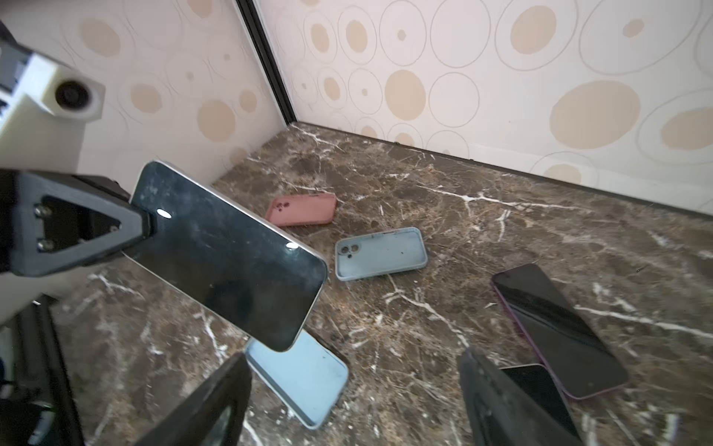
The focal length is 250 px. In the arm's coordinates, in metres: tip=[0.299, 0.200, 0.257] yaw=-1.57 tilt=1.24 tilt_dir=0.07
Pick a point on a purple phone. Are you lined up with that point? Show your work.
Purple phone: at (555, 324)
Spot straight below the gripper: (401, 437)
Offset right in the image ≈ 0.196 m
Offset up in the image ≈ 0.093 m
Image right, in the arm's axes = (cos(yaw), sin(yaw)) = (cos(-1.57), sin(-1.57)) = (0.001, -1.000)
Image up, in the arm's axes = (-sin(yaw), cos(yaw)) = (1.000, 0.001)
Move = offset right * image right + offset up * image up = 0.196 * (0.001, -1.000) + 0.093 * (1.000, 0.001) = (0.093, -0.196) m
Goal = tip + move = (0.299, 0.200) + (0.093, -0.196) = (0.392, 0.004) m
Distance to move = sqrt(0.093^2 + (-0.196)^2) = 0.217 m
Lined up (within 0.02 m)? 0.217 >= 0.02, so no
